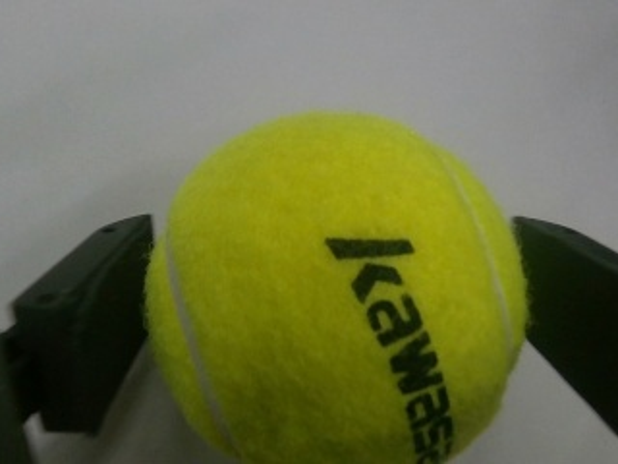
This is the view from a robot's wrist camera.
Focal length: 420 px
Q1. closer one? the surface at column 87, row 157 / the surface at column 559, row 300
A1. surface at column 559, row 300

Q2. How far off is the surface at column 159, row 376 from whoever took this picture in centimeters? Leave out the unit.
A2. 9.7

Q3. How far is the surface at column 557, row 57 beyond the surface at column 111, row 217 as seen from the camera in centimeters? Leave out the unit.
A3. 7.4

